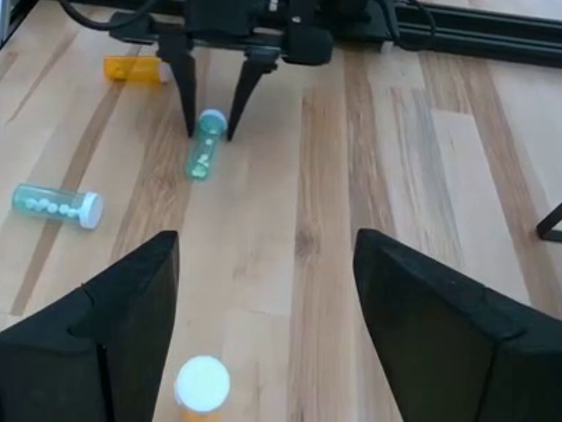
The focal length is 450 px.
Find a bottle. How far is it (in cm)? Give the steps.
Position in the image: (55, 204)
Opposite edges: (13, 201), (101, 211)
Size in the image = sqrt((101 - 13)^2 + (211 - 201)^2) = 89 px
Real size ≈ 6.5 cm
Depth = focal length * real size / size in the image = 450 * 6.5 / 89 = 32.9 cm
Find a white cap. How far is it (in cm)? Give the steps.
Position in the image: (203, 377)
Opposite edges: (175, 384), (229, 384)
Size in the image = 229 - 175 = 54 px
Real size ≈ 2.7 cm
Depth = focal length * real size / size in the image = 450 * 2.7 / 54 = 22.5 cm
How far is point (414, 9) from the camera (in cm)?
54.7
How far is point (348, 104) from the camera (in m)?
0.456
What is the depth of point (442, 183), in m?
0.396
